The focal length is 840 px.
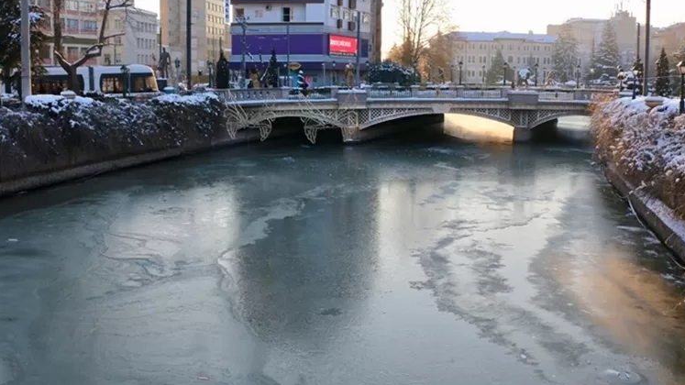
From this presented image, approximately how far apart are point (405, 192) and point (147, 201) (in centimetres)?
879

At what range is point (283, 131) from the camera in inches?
1948

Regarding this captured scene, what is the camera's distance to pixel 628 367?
12.5m

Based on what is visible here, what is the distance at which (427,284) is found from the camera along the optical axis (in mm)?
16572

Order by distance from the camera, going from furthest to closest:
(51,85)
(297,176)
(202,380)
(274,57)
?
(274,57), (51,85), (297,176), (202,380)

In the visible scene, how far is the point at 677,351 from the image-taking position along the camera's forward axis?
1307 cm

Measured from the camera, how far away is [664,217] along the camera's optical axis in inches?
789

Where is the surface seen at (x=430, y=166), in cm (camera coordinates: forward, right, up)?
(3673, 384, 114)

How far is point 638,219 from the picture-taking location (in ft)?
76.8

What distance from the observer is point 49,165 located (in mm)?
28849

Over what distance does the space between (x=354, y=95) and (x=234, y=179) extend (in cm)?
1481

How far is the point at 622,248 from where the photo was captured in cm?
1989

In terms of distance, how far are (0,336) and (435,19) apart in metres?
68.1

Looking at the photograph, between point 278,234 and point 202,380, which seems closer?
point 202,380

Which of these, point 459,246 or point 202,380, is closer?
point 202,380

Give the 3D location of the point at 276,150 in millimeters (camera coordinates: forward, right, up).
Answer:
(42157, -3327, 2101)

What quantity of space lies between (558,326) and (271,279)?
18.9ft

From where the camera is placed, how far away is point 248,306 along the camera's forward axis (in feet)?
49.3

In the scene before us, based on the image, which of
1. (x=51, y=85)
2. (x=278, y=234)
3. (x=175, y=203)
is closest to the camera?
(x=278, y=234)

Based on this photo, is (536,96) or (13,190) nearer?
(13,190)

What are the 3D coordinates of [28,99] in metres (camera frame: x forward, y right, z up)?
(29.52, -11.13, 3.31)

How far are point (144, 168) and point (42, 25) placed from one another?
9144mm

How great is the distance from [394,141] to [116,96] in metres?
17.5
